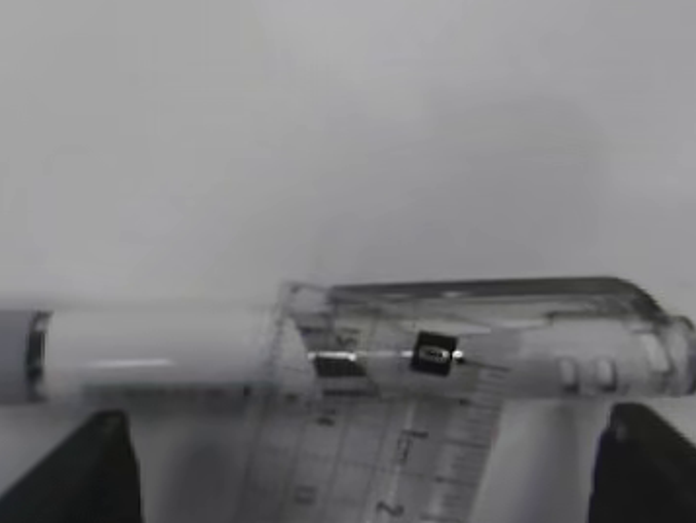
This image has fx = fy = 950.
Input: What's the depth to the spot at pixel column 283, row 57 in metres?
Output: 0.125 m.
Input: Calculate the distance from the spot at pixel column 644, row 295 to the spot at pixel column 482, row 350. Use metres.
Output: About 0.025 m, straight-line.
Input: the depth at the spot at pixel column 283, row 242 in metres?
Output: About 0.127 m from the camera.
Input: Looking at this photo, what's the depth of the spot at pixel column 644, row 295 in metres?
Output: That's 0.128 m.
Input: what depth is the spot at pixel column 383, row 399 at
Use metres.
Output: Somewhere near 0.120 m.
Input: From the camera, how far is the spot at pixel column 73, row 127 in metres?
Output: The depth is 0.124 m.
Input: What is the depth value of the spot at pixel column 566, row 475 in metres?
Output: About 0.133 m.
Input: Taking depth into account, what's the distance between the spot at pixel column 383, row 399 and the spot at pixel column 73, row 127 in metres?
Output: approx 0.053 m
